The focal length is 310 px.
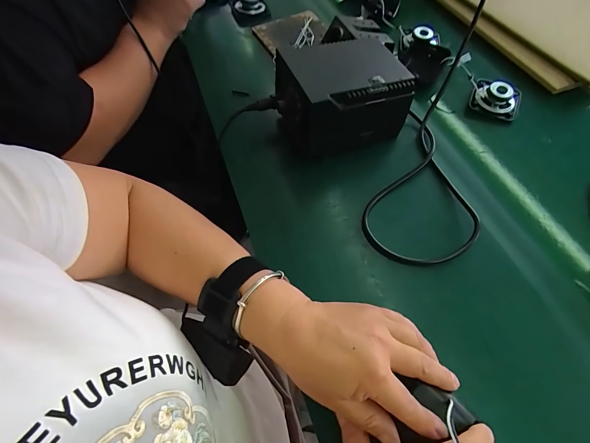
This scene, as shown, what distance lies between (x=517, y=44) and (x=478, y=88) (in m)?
0.081

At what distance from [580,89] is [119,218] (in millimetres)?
636

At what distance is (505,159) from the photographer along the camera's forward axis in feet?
1.331

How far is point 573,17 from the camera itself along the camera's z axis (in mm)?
771

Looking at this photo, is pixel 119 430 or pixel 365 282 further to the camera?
pixel 365 282

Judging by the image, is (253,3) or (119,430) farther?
(253,3)

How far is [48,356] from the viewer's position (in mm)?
155

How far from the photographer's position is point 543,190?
378 millimetres

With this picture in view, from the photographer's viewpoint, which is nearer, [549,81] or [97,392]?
[97,392]

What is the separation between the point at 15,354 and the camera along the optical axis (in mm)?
145

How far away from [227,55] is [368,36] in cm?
35.3

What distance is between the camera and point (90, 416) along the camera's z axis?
15.9 centimetres

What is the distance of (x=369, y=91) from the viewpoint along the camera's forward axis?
34.7cm

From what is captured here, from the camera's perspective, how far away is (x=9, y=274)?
0.160 m

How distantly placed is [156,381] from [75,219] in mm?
121

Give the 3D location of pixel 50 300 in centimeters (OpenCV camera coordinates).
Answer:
(-13.1, 4.3, 16.7)

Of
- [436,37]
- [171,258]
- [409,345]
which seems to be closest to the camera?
[409,345]

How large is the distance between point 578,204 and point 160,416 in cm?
48.1

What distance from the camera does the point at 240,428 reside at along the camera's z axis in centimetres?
29.3

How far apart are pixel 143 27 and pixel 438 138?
1.757 ft

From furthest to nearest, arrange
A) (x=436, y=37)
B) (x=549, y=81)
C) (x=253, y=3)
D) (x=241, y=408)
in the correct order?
(x=253, y=3), (x=436, y=37), (x=549, y=81), (x=241, y=408)

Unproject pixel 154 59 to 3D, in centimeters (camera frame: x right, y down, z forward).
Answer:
(-25.9, -29.9, 58.1)

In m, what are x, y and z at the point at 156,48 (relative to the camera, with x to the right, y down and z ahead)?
(-0.254, -0.317, 0.577)
